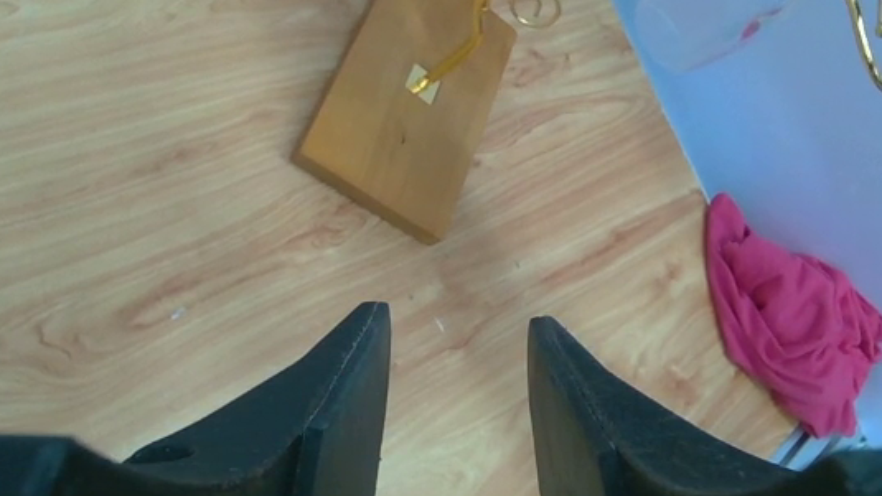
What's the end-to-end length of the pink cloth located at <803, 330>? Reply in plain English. Around 217 millimeters, longest side.
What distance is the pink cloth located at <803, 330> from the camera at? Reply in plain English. Estimated at 673 millimeters.
